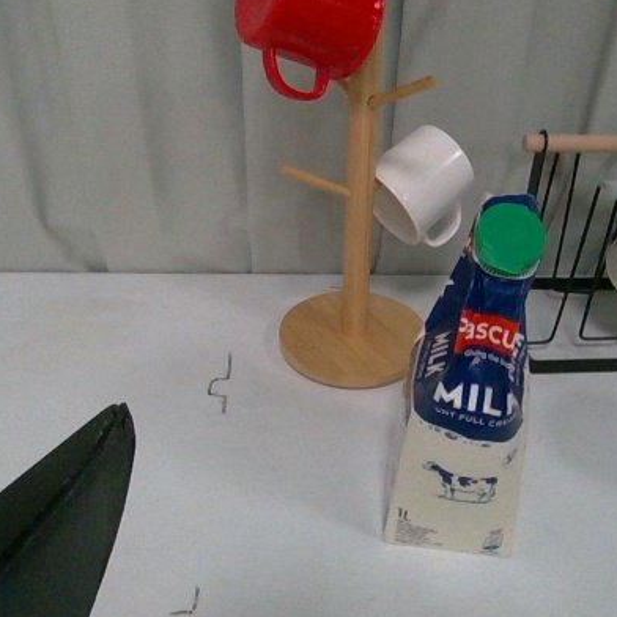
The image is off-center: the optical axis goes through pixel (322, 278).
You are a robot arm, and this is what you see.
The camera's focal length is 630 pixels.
Input: What translation vector, in m, points from the camera to the cup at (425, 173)? Axes: x forward, y right, z down.
Output: (0.465, 0.076, -0.078)
